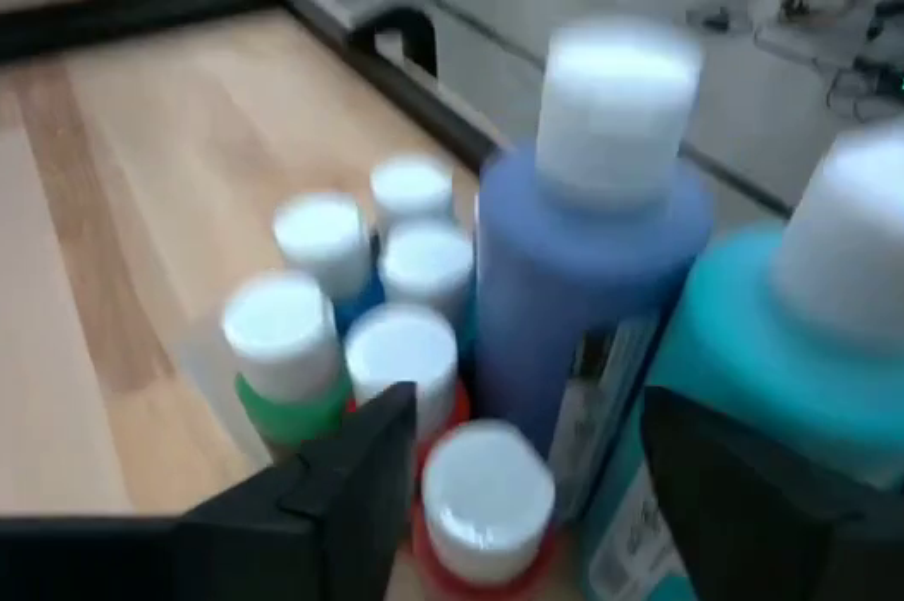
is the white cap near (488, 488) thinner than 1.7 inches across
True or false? true
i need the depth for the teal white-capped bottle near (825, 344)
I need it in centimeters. approximately 8.5 centimeters
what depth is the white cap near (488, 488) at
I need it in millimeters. approximately 120 millimeters
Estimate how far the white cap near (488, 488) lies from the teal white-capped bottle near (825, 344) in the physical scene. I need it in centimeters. approximately 7.0 centimeters
